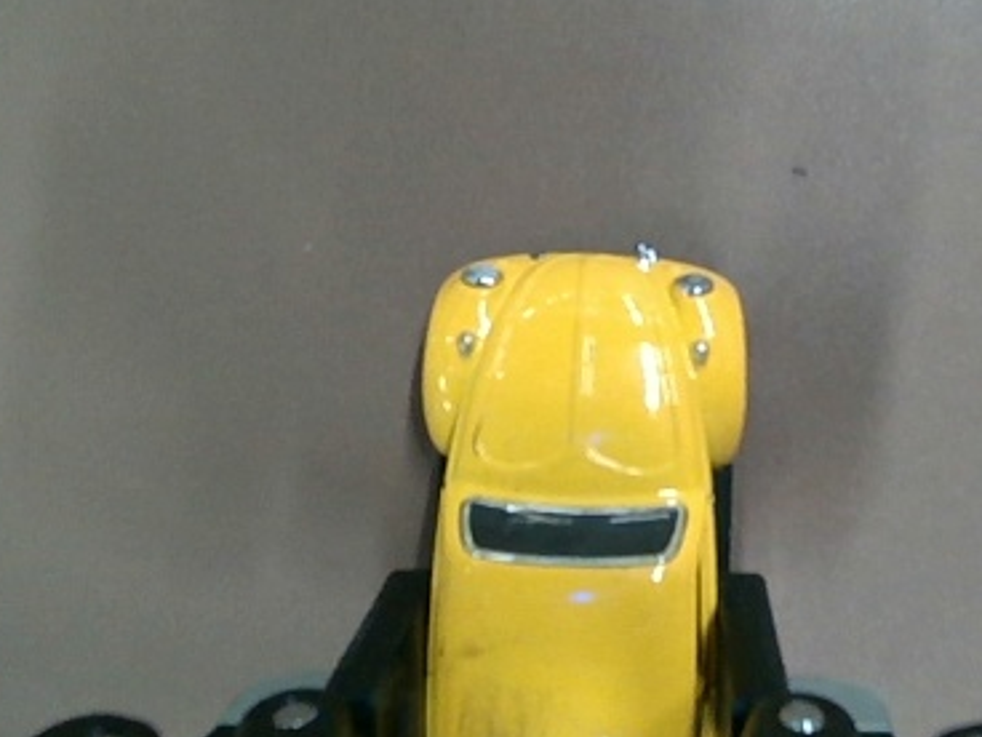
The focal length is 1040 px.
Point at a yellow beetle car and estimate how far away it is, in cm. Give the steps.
Pixel: (580, 372)
Edges: (434, 567), (719, 574)
Size in the image = √((719 − 434)² + (574 − 567)²) = 285 px
True size ≈ 3.7 cm
Depth = focal length × true size ÷ size in the image = 1040 × 3.7 ÷ 285 = 13.5 cm
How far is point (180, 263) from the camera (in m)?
0.17
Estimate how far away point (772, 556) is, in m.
0.17
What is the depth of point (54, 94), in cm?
16.7
